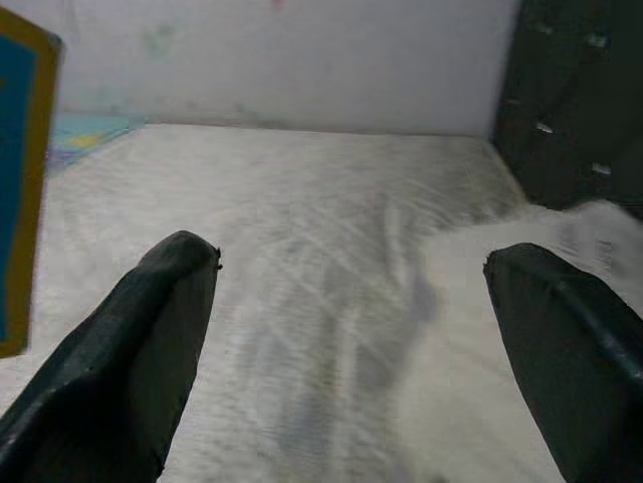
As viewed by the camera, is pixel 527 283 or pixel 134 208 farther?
pixel 134 208

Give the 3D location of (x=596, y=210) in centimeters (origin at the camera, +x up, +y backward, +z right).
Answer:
(3.7, -57.2, 38.5)

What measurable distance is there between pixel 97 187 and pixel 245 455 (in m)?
0.838

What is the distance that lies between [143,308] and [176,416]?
0.026m

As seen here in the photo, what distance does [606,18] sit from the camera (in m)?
0.679

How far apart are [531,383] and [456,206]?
0.897m

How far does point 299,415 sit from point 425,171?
78.1 centimetres

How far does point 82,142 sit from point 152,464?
147.7 centimetres

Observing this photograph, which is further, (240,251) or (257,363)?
(240,251)

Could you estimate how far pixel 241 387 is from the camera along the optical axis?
0.528m

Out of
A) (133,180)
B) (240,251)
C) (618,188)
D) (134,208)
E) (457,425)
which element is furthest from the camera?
(133,180)

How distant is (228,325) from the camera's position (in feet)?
2.037

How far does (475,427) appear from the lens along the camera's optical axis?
33.3 centimetres

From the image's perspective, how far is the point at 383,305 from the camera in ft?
2.179

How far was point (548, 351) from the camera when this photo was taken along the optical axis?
7.8 cm

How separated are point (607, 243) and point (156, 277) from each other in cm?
56.1

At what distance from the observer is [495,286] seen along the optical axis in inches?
4.02

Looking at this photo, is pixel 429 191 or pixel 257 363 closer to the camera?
pixel 257 363

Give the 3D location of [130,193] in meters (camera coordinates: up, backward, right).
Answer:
(0.106, -1.003, -0.466)

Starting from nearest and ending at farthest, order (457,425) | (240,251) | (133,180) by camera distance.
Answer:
(457,425)
(240,251)
(133,180)

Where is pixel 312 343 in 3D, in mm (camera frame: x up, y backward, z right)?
(-154, -593, -11)

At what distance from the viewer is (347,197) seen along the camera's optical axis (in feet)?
3.200

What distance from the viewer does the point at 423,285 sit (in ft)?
1.780
